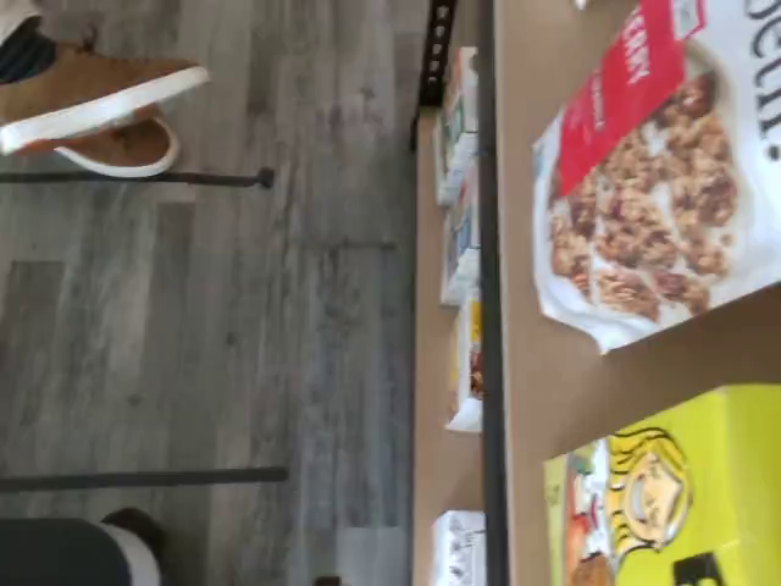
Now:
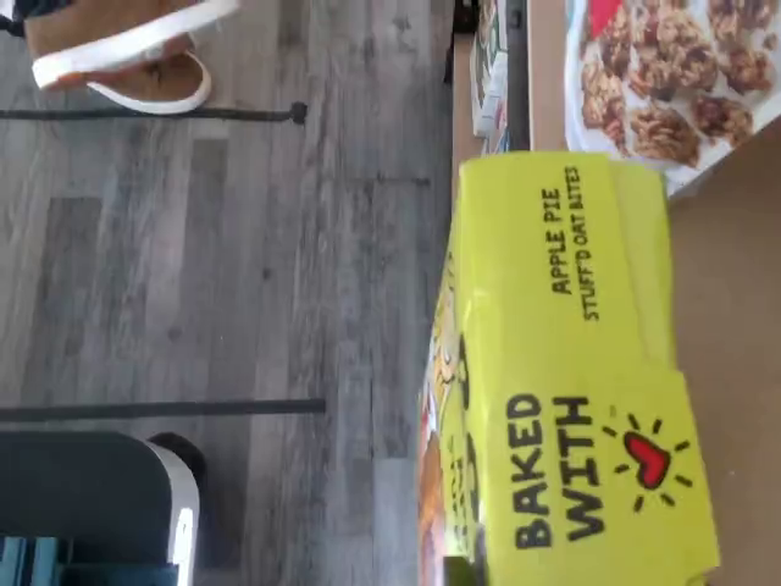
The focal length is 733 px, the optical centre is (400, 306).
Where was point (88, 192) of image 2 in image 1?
[50, 256]
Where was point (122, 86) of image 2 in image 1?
[89, 151]
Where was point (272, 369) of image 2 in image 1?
[235, 436]
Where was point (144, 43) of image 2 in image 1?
[112, 112]
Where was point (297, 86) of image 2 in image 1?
[264, 151]
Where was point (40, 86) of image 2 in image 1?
[8, 151]
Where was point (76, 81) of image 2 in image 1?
[44, 147]
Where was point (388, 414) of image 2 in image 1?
[352, 482]
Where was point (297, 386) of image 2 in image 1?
[259, 453]
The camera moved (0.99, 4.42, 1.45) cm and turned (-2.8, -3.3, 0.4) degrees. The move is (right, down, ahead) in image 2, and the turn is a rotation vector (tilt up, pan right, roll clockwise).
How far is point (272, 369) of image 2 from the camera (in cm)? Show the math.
In image 1: (235, 436)
Lens distortion: small
Without the rotation = (235, 436) rotated by (2.8, 3.3, -0.4) degrees = (281, 399)
Disparity in y = 399 - 369 = 30 px
Pixels from centre = 399 - 306 = 93 px
Depth = (focal length * move down - pixels from centre * move ahead) / disparity = (733 * 4.42 - 93 * 1.45) / 30 = (3239.86 - 134.85) / 30 = 3105.01 / 30 = 103.5 cm
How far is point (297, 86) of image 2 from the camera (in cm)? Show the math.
In image 1: (264, 151)
Lens distortion: small
Without the rotation = (264, 151) rotated by (2.8, 3.3, -0.4) degrees = (305, 116)
Disparity in y = 116 - 86 = 30 px
Pixels from centre = 116 - 306 = -190 px
Depth = (focal length * move down - pixels from centre * move ahead) / disparity = (733 * 4.42 - (-190) * 1.45) / 30 = (3239.86 - (-275.5)) / 30 = 3515.36 / 30 = 117.2 cm
